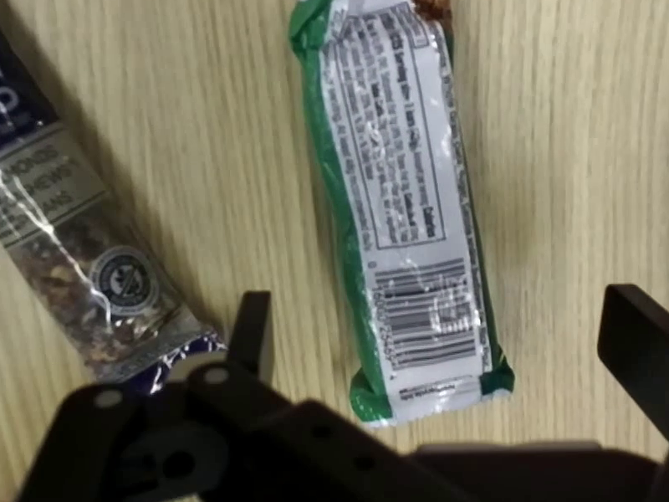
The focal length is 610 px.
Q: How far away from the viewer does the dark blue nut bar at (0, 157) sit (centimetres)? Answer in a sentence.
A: Along the camera's viewing axis, the dark blue nut bar at (0, 157) is 15.9cm out.
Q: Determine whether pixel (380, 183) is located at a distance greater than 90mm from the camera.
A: Yes.
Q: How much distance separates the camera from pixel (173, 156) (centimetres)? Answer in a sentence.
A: In this image, the depth of pixel (173, 156) is roughly 18.1cm.
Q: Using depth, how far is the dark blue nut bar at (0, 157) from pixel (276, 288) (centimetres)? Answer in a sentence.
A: The straight-line distance between the dark blue nut bar at (0, 157) and pixel (276, 288) is 8.7cm.
